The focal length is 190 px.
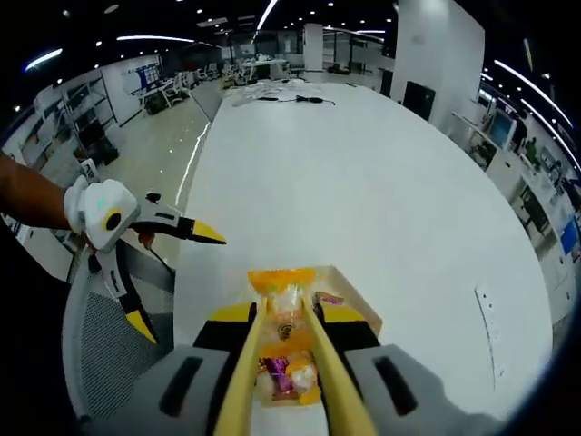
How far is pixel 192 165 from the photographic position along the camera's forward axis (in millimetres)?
2009

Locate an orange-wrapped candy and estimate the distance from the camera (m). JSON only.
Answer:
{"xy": [285, 304], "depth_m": 0.127}

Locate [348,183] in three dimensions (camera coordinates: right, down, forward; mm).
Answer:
(144, -89, 434)

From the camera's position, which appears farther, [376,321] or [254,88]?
[254,88]

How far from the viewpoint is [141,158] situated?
7.574ft

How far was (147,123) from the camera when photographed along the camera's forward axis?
11.235ft

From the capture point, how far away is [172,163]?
2.084m

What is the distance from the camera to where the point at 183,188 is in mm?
1758

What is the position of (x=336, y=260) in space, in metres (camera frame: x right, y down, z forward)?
(0.082, 0.068, 0.311)

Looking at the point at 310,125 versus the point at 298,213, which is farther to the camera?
the point at 310,125

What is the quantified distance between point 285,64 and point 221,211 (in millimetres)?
5513

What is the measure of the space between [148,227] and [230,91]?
137.0 cm

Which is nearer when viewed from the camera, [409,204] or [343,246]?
[343,246]

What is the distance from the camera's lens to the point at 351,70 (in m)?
4.193

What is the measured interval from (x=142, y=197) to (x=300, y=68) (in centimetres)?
581.1

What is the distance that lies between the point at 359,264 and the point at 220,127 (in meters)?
0.713

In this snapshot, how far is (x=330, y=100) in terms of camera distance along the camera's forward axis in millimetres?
887

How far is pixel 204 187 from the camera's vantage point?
442 millimetres
